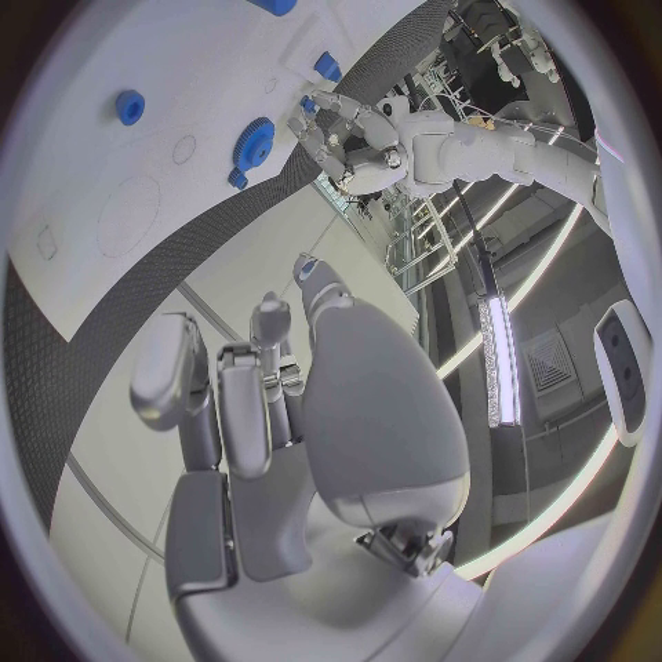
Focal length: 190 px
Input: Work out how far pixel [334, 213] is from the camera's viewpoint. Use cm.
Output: Roughly 95.1 cm.
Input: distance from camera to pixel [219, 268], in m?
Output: Depth: 0.700 m.
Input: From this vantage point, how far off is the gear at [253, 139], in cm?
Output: About 15.5 cm from the camera.
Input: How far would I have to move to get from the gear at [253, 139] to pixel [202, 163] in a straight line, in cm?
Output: approx 6.1 cm
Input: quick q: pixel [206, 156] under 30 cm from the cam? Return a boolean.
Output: True
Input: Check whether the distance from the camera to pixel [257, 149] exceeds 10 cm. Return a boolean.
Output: True
